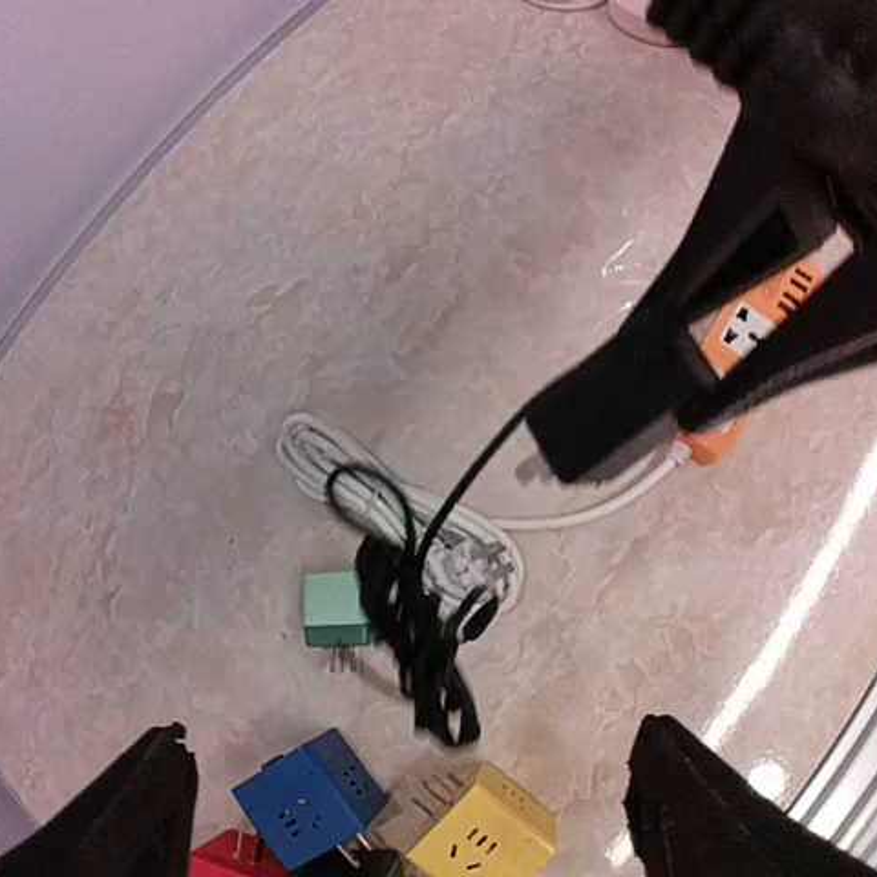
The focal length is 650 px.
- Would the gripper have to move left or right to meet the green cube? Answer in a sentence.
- I'd say left.
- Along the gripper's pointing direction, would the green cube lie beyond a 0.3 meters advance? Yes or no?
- no
